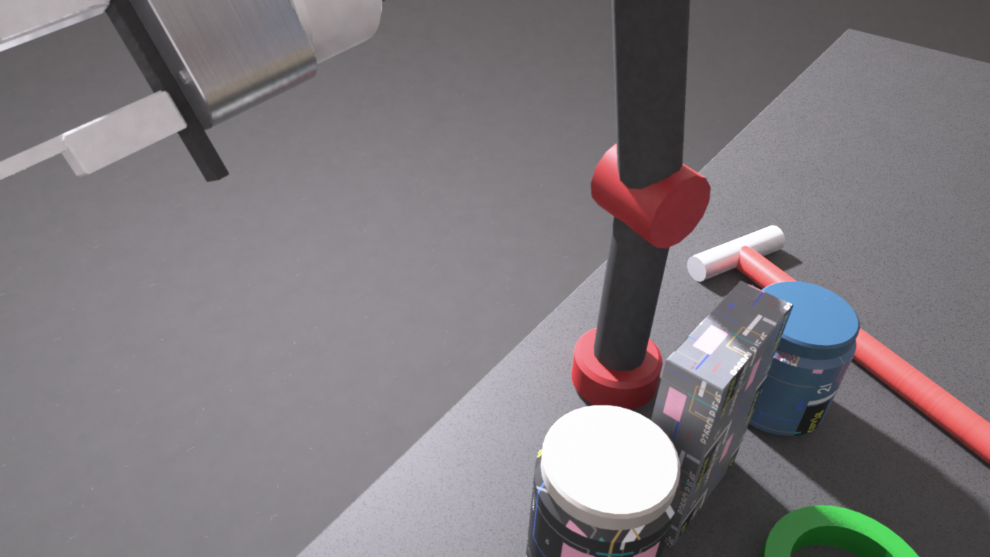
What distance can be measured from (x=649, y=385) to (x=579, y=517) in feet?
0.681

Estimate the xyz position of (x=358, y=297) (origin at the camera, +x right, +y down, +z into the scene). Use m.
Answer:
(-0.343, 0.049, 1.888)

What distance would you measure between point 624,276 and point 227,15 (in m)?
0.339

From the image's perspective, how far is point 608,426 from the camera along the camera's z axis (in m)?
0.456

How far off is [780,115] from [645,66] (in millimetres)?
691

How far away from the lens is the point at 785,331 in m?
0.549

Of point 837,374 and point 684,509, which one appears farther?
point 837,374

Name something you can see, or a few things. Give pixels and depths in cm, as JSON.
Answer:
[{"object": "hammer", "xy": [867, 347], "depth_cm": 65.2}, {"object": "jar", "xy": [806, 360], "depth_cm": 54.9}]

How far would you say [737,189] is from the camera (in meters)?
0.887

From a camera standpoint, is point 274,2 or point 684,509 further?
point 684,509

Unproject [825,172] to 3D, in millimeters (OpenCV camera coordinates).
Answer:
(407, -130, 921)

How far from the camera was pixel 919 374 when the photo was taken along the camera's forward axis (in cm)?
62.5

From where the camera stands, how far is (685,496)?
1.597 feet

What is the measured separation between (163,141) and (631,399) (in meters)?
2.274

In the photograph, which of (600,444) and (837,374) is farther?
(837,374)

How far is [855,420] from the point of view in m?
0.619

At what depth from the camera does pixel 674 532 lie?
1.685 ft

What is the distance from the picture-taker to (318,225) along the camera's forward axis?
6.964ft
